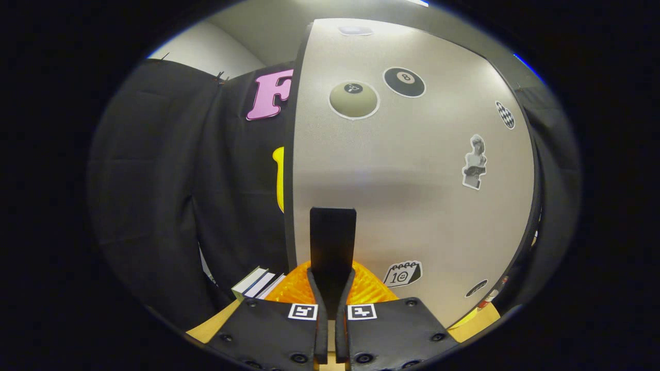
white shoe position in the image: White shoe not found
camera range to the grey figure sticker: 14.6 centimeters
the calendar sticker depth value: 16.7 centimeters
pixel 263,159 distance from lens: 67.5 centimeters
